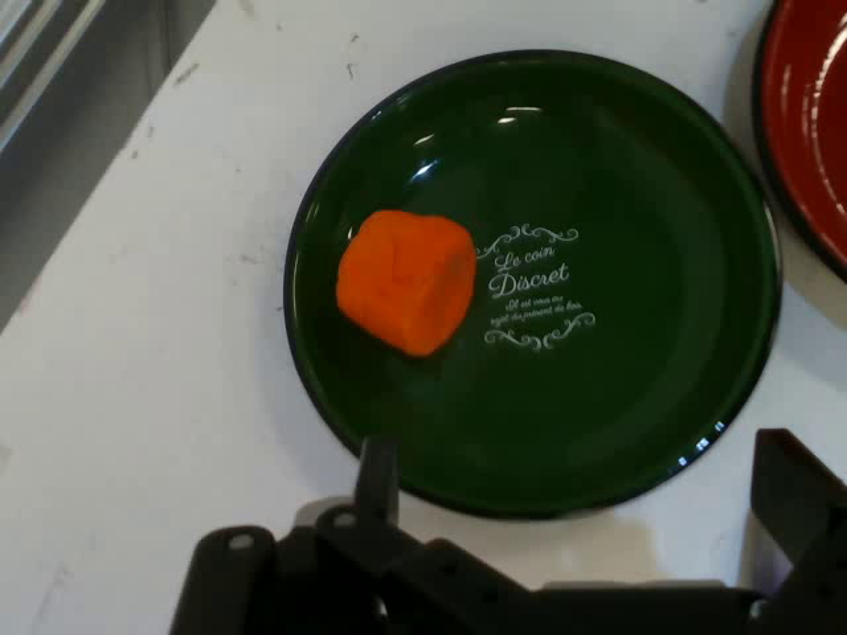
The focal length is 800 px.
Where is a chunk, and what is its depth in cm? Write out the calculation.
Position in the image: (406, 281)
Opposite edges: (374, 335), (444, 218)
Span in the image = sqrt((444 - 374)**2 + (335 - 218)**2) = 136 px
Actual span ~ 6.1 cm
Depth = focal length * actual span / span in the image = 800 * 6.1 / 136 = 35.9 cm
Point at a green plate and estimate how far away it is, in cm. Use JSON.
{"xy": [622, 398], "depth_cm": 36.2}
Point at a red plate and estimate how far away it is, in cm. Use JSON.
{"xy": [807, 132], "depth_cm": 36.9}
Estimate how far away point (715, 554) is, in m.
0.342
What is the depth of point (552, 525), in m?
0.357
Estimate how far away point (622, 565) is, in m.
0.347
